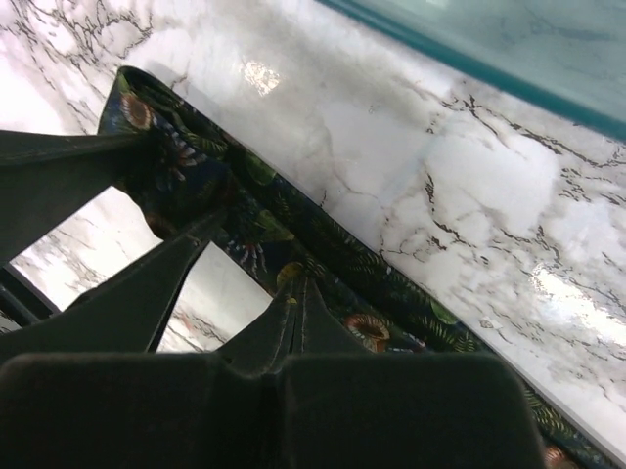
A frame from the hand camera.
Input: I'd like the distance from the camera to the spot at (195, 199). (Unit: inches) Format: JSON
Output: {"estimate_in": 6.1}
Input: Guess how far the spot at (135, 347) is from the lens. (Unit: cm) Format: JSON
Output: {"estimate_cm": 8.3}
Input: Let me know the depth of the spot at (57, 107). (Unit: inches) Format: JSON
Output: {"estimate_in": 7.9}
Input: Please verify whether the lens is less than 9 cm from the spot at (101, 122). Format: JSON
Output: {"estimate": false}
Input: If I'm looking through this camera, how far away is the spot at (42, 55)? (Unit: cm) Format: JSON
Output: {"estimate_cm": 18.9}
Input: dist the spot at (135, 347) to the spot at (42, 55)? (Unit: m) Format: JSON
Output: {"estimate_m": 0.184}
